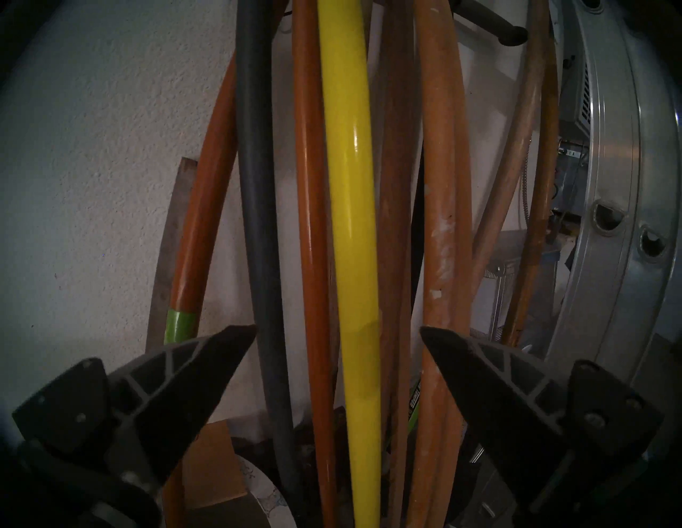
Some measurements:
- the lacquered orange-brown handle located at (309, 221) distance to camera (inches): 8.0
- Euclidean the matte dark grey pole located at (254, 184)–the lacquered orange-brown handle located at (309, 221) (inches): 2.3
- dist point (544, 284) to point (504, 83) (inches): 18.8
- sensor-to-matte dark grey pole located at (254, 184) distance (inches): 8.4
- range point (143, 78) to point (253, 345) (inches): 14.9
- point (253, 345) depth value (inches): 16.0
- closer one (point (254, 284), point (544, 284)): point (254, 284)
- depth at point (143, 78) (inches): 8.2
